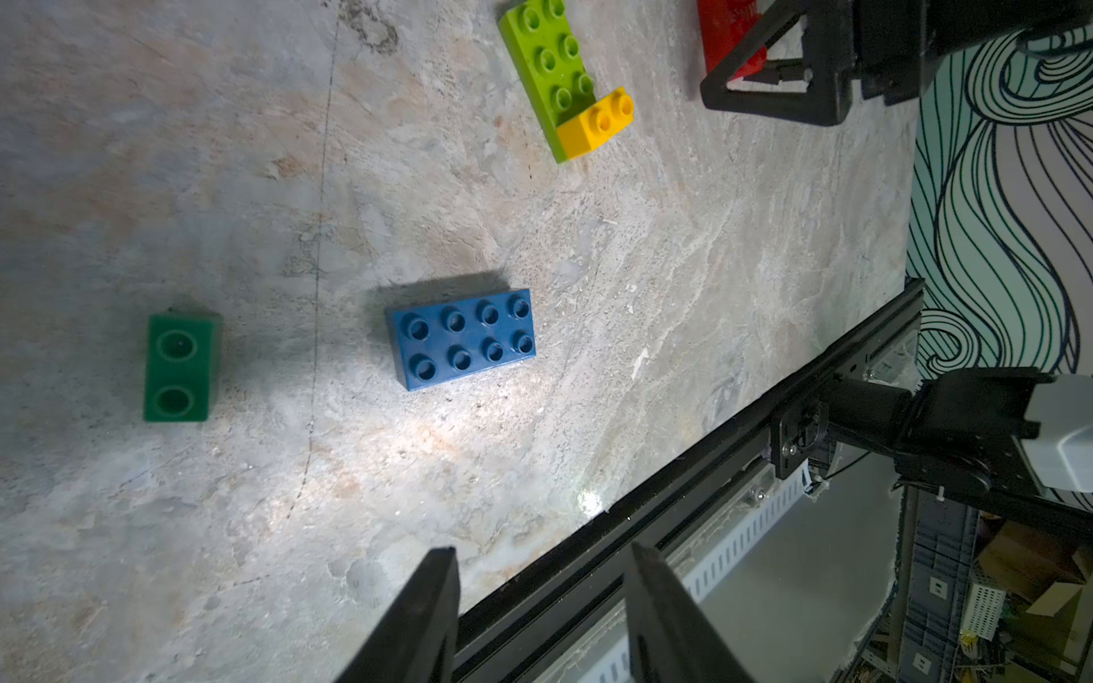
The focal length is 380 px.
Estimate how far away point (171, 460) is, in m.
0.135
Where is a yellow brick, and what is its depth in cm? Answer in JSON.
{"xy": [596, 120], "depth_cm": 17.6}
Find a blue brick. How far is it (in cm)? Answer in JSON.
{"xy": [461, 338], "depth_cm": 16.6}
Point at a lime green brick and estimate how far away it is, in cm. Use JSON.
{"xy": [547, 64], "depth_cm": 18.0}
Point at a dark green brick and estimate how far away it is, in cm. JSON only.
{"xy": [177, 370], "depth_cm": 11.8}
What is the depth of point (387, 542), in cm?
18.1
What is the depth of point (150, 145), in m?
0.121
